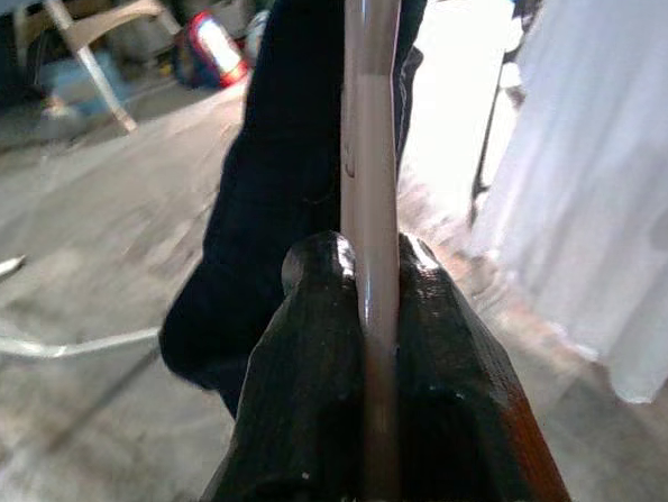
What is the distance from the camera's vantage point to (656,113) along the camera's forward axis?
589 mm

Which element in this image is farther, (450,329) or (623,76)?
(623,76)

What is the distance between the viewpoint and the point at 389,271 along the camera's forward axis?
69mm

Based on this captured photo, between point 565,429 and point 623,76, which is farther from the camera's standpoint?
point 565,429

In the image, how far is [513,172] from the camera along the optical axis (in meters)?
0.824

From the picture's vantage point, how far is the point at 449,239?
1125mm

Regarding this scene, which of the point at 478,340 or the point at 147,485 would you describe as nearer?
the point at 478,340

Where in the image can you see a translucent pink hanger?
(368, 145)

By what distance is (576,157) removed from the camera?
711 millimetres

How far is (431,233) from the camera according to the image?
115.1cm

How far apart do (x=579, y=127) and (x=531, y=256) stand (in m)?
0.253

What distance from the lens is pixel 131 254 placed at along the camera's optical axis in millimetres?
1192

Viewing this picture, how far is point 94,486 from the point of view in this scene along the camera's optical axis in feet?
2.603

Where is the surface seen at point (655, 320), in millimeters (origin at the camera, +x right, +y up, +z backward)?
(477, -103, -680)

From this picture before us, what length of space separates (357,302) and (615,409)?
0.935 metres

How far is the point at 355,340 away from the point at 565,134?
0.774 m

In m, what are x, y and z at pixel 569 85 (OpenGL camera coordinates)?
(0.359, 0.252, -0.688)

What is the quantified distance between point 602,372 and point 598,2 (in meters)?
0.628
